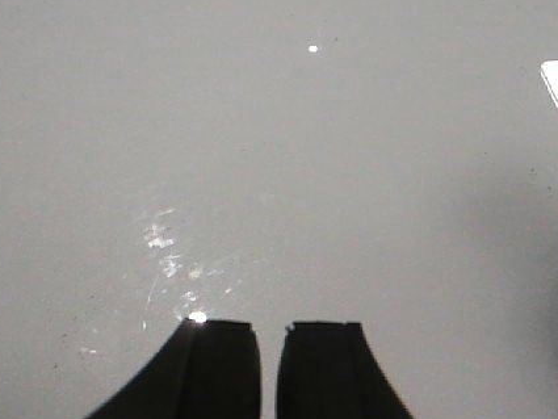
The estimated distance from the surface at (255, 326) to the surface at (279, 162) is 14.0 cm.
The real-world distance between the surface at (116, 177) and the surface at (426, 25) is approximately 31.9 cm.
Taking depth into account, the surface at (420, 137) and the surface at (101, 396) are 30.0 cm apart.
In the depth comparison of the surface at (426, 25) and the surface at (420, 137), the closer one is the surface at (420, 137).
The surface at (255, 326) lies at roughly 39.6 cm from the camera.
Between the surface at (101, 396) and the surface at (116, 177), the lens is nearest to the surface at (101, 396).
